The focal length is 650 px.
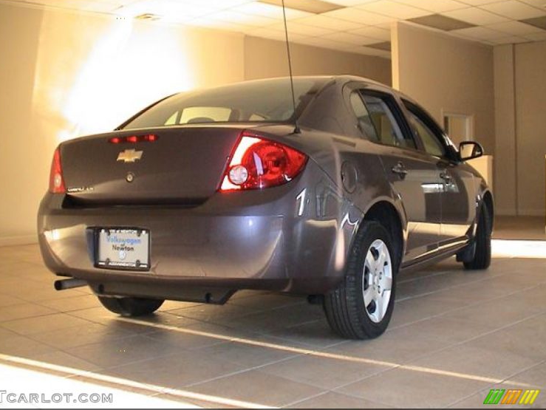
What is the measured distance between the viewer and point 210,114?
322cm

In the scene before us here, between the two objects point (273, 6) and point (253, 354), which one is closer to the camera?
point (253, 354)

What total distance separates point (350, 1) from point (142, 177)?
785 cm

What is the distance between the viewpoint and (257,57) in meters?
12.4

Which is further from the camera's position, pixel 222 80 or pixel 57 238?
pixel 222 80

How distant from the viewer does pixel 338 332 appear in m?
2.94

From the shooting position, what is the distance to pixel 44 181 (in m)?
9.63

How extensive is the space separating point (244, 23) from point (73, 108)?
10.8ft

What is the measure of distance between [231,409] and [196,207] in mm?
779

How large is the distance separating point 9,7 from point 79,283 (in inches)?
299

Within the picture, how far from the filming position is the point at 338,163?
2.71 m

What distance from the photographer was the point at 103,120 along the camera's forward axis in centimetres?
1016

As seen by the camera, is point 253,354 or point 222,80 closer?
point 253,354

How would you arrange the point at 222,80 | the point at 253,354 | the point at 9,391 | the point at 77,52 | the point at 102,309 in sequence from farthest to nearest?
the point at 222,80
the point at 77,52
the point at 102,309
the point at 253,354
the point at 9,391

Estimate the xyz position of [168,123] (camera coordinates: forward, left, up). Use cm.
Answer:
(328, 53, 42)

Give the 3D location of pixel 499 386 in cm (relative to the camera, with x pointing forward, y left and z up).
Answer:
(233, -81, -65)

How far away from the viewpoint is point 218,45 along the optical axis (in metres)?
11.7

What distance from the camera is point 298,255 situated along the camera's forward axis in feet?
8.23

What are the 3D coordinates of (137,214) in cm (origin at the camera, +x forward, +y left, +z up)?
(262, 55, -4)

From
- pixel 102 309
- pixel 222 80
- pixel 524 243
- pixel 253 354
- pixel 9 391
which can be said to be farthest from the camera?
pixel 222 80

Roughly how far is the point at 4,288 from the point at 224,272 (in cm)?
313

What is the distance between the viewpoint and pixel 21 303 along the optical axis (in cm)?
424

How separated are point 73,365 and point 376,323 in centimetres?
135
